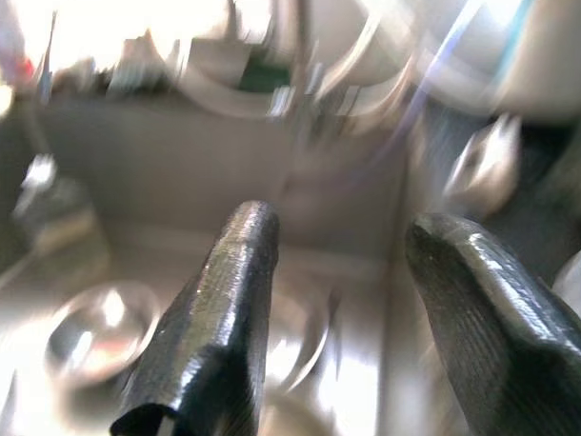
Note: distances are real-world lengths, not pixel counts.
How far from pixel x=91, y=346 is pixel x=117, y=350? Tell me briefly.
roughly 0.032 m

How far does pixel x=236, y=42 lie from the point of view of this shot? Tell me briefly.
Approximately 0.431 m.

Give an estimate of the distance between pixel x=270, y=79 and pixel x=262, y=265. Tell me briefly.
Just about 0.393 m.

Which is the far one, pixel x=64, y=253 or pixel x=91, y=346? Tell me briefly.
I think pixel x=64, y=253.

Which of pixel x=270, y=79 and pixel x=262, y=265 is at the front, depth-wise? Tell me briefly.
Should be pixel x=262, y=265.

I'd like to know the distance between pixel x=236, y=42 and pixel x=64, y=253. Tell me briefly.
0.362 m

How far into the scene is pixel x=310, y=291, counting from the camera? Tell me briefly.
I'd say 0.450 m.

